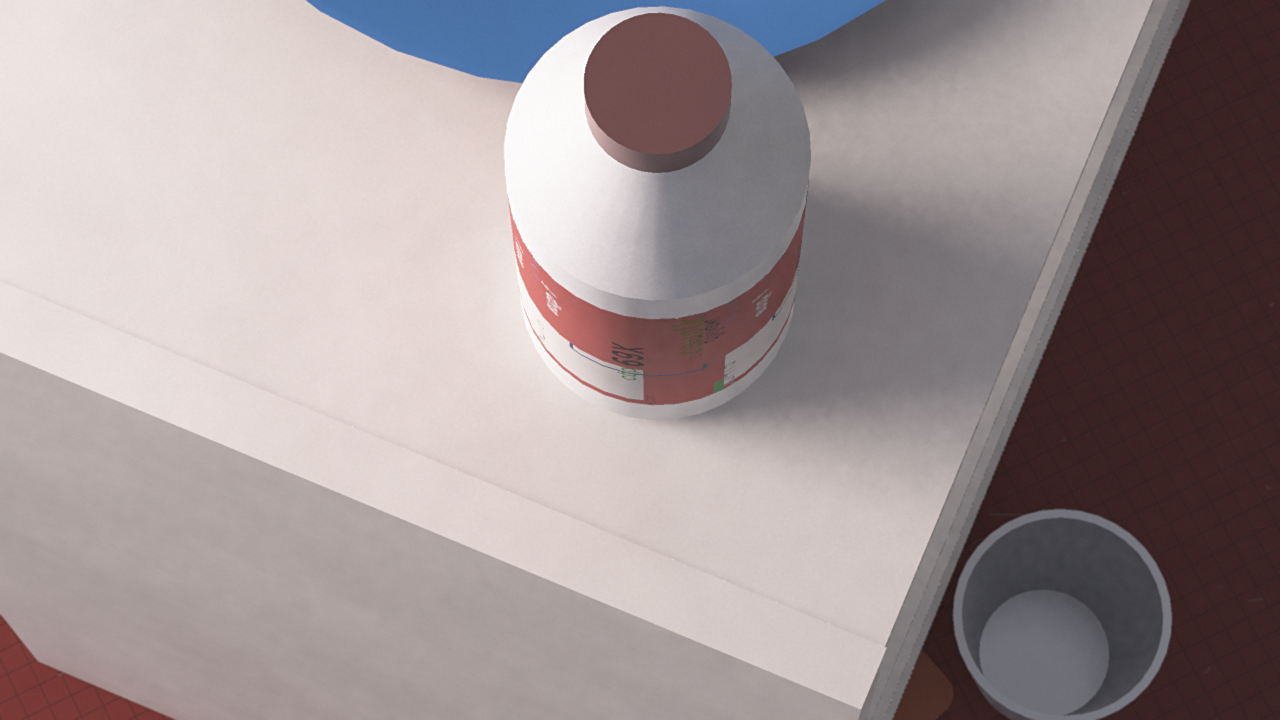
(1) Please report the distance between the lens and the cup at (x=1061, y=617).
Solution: 1581 millimetres or so.
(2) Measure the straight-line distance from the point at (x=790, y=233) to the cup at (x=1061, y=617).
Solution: Roughly 695 millimetres in a straight line.
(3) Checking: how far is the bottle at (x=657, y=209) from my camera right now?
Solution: Looks like 880 millimetres.
